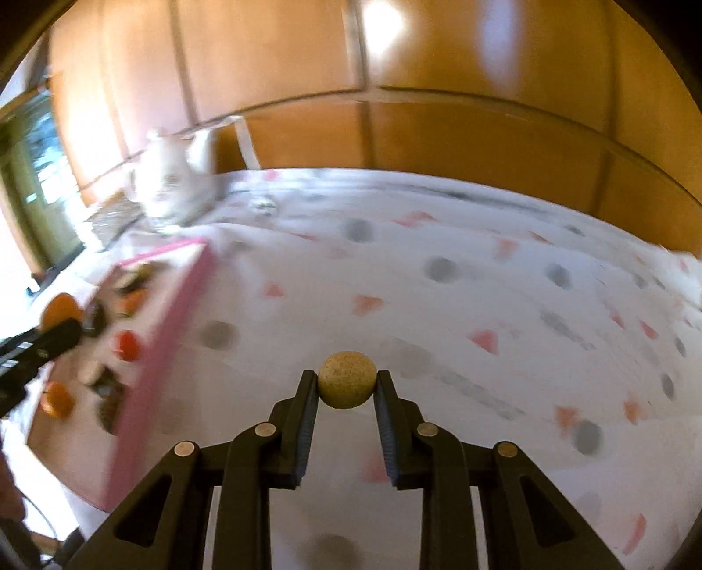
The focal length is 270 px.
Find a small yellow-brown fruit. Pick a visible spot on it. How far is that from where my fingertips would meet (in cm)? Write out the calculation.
Where the fingertips would meet: at (347, 379), depth ≈ 12.9 cm
Small yellow-brown fruit: at (347, 375), depth ≈ 10.9 cm
Forward = object depth − fingertip depth = 10.9 − 12.9 = -2.0 cm
Right of the fingertips ≈ 0.0 cm
Down from the fingertips ≈ -0.7 cm
Distance = √(forward² + right² + down²) = √((-2.0)² + 0.0² + (-0.7)²) = 2.1 cm
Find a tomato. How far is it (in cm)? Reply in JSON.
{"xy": [127, 347], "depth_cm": 18.4}
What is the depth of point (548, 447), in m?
0.122
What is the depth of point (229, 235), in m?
0.318
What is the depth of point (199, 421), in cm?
15.8
